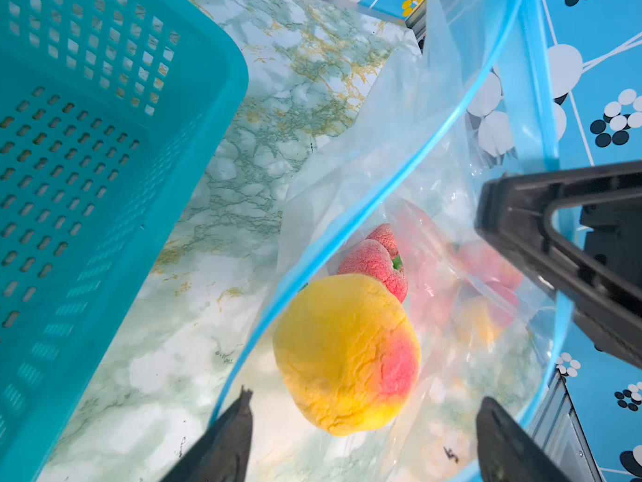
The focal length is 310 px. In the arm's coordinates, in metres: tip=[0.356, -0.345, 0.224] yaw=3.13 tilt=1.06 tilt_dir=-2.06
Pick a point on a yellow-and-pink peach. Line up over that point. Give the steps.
Yellow-and-pink peach: at (345, 353)
Going straight down, the gripper lands at: (188, 397)
Error right in the image ~ 0.018 m
Error up in the image ~ 0.019 m
Image right, in the arm's axes = (cos(yaw), sin(yaw)) = (cos(3.13), sin(3.13)) = (-1.000, 0.012)
Image up, in the arm's axes = (-sin(yaw), cos(yaw)) = (-0.012, -1.000)
Move = error right * image right + error up * image up = 0.018 * (-1.000, 0.012) + 0.019 * (-0.012, -1.000) = (-0.018, -0.019) m
New position = tip + move = (0.356, -0.345) + (-0.018, -0.019) = (0.338, -0.364) m
Length of the move = sqrt((-0.018)**2 + (-0.019)**2) = 0.026 m
Lined up to begin with (within 0.02 m)? 0.026 >= 0.02, so no
